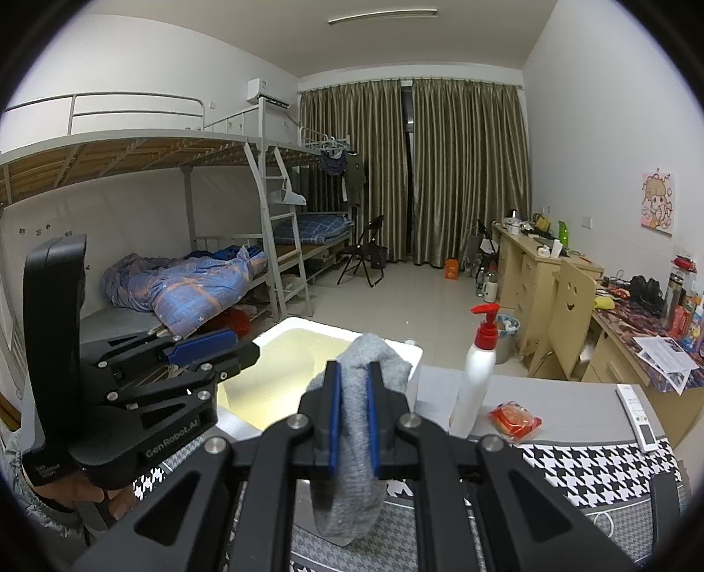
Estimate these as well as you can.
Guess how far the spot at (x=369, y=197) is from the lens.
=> 3.60 meters.
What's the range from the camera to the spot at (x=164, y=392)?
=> 0.11 meters.
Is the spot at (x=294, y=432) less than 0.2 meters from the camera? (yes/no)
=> Yes.
